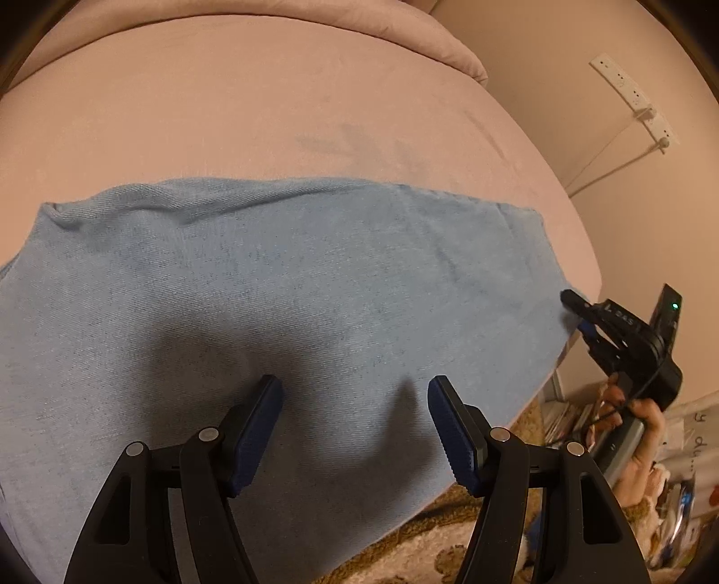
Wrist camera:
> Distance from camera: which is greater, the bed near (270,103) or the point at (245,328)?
bed near (270,103)
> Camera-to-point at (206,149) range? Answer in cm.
12.6
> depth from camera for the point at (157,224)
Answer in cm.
9.8
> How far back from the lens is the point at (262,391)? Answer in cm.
9.1
